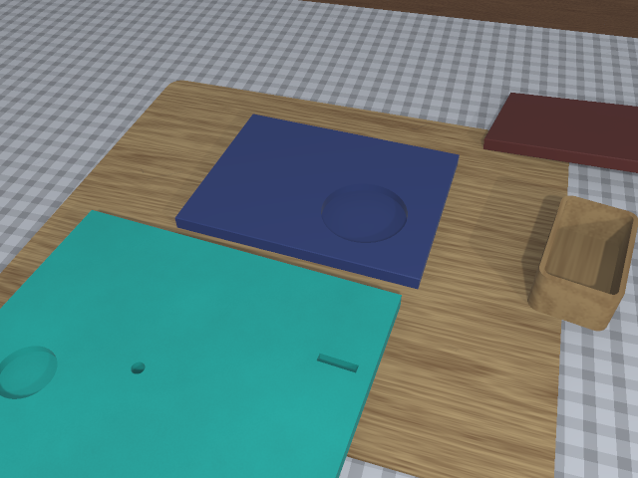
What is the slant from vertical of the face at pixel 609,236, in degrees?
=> 1°
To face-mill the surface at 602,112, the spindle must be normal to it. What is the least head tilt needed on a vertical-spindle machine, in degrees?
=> 9°
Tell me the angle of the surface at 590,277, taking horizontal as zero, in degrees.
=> 0°
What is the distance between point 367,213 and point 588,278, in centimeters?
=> 13 centimetres
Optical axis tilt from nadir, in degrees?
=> 44°
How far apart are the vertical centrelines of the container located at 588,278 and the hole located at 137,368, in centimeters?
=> 24 centimetres
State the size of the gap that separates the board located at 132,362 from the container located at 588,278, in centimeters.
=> 7 centimetres
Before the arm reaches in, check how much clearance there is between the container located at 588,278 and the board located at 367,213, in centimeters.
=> 6 centimetres
